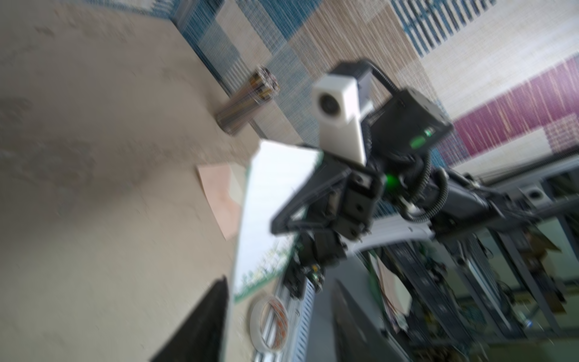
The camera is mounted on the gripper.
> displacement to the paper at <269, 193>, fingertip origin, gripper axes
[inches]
0.2 inches to the left, then 0.3 inches up, then 2.7 inches forward
